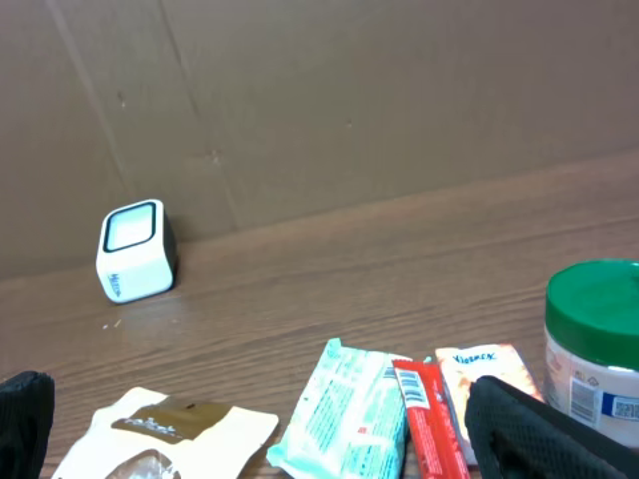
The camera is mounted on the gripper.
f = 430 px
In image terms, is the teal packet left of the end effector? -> nope
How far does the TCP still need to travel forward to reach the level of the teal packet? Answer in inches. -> 4.9 inches
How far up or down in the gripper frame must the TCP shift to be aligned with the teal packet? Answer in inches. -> 5.9 inches down
